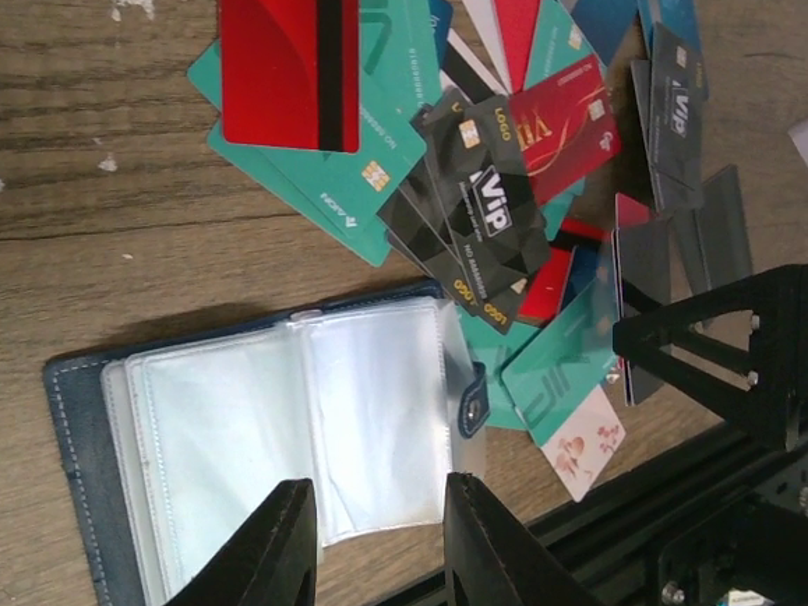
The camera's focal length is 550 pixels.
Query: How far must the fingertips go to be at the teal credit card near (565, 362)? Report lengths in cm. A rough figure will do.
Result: 22
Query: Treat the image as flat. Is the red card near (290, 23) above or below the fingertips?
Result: above
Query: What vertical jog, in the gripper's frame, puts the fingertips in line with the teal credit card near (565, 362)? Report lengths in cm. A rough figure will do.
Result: 8 down
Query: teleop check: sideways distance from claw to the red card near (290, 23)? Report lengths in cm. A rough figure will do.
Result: 3 left
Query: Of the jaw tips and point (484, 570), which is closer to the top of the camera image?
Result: the jaw tips
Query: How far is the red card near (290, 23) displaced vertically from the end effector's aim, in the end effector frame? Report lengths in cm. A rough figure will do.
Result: 8 up
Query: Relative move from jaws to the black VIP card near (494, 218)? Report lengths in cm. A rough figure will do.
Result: 5 right, then 0 up, then 18 forward
